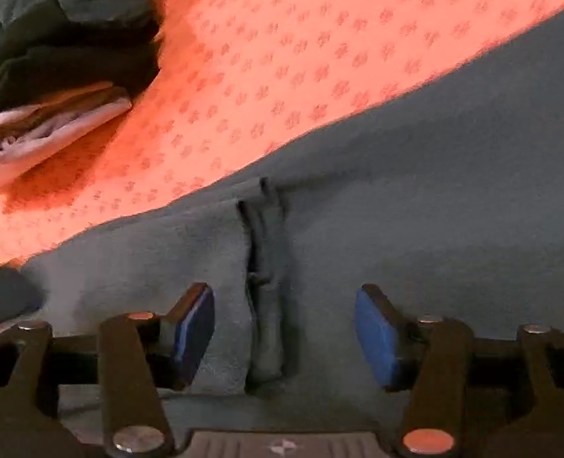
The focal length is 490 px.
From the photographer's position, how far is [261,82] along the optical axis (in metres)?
0.315

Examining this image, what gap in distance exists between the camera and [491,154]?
0.194 m

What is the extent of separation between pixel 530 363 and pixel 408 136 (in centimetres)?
15.7

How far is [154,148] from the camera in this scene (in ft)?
1.186

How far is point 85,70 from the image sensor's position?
0.346 metres

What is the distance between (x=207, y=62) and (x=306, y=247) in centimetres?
19.9

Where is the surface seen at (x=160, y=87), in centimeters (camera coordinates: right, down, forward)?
(-10.1, -11.5, 38.8)

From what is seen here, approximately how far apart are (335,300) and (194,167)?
156mm

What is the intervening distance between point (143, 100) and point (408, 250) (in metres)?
0.284

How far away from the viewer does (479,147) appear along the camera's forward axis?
0.648 feet

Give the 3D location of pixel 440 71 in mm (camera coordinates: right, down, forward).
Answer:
(82, -80, 237)

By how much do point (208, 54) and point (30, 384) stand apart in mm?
339

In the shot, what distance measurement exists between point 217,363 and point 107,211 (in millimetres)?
203

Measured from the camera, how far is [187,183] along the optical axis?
1.061 ft

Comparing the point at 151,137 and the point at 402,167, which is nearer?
the point at 402,167

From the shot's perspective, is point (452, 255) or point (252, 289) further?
point (252, 289)

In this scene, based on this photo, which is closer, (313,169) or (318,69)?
(313,169)

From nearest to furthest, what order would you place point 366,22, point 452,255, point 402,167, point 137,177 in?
point 452,255
point 402,167
point 366,22
point 137,177

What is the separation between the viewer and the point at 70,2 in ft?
1.237

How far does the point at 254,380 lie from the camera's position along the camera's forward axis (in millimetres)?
211

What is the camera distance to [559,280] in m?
0.160

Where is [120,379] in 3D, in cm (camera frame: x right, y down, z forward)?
(-2.5, 2.4, 7.3)

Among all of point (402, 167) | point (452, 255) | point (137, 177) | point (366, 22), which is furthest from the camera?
point (137, 177)
